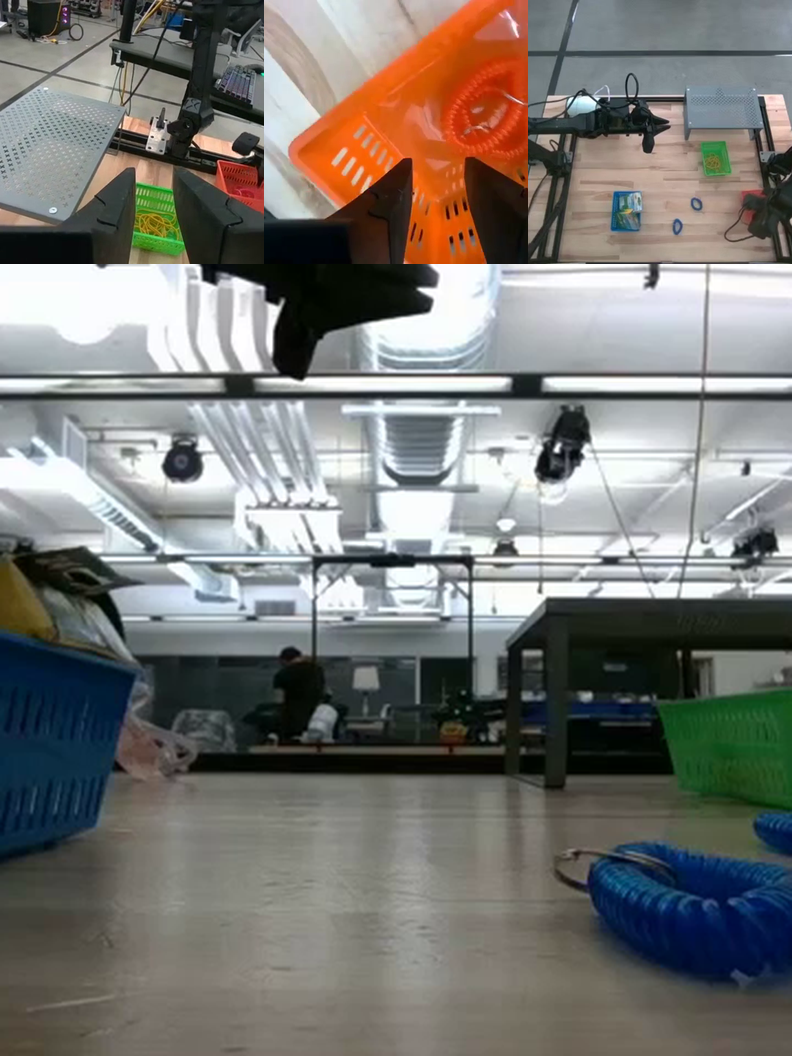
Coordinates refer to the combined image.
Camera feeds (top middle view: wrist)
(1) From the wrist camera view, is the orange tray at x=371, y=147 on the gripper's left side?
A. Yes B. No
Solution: A
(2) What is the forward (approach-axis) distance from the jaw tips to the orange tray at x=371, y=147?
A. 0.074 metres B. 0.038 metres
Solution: B
